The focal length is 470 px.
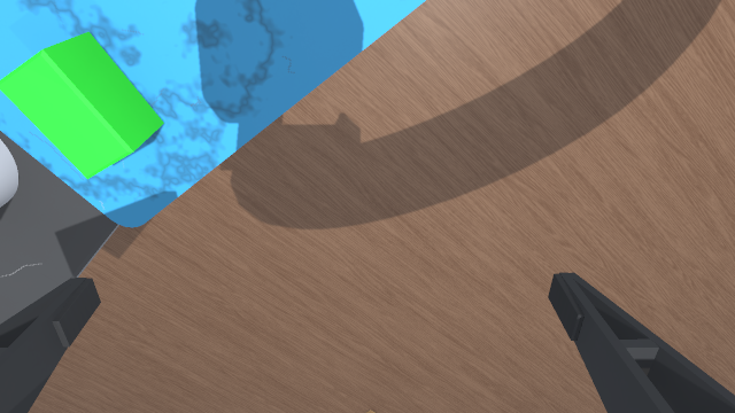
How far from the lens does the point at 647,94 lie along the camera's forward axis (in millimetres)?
851

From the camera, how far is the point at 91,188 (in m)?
0.204

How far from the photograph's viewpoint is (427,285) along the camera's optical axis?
1.098m

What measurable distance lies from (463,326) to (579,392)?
422mm

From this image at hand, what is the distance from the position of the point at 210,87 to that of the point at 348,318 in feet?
3.389

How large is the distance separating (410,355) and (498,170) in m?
0.562

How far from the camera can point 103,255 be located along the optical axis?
3.527 ft

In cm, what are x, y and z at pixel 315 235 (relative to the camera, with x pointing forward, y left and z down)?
(103.2, 11.5, 6.4)

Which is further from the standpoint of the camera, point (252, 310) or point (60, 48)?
point (252, 310)

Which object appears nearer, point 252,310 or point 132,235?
point 132,235

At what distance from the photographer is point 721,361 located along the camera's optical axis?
1.209 meters

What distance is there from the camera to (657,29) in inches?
31.20

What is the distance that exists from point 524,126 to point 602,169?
0.191 meters

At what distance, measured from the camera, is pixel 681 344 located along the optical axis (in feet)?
3.872

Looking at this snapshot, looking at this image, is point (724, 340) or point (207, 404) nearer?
point (724, 340)

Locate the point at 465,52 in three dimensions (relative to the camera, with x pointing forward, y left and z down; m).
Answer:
(0.820, -0.172, -0.270)

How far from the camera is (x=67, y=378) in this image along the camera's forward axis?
4.283 feet

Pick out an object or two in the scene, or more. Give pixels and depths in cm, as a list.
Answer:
- block (82, 103): 15.3 cm
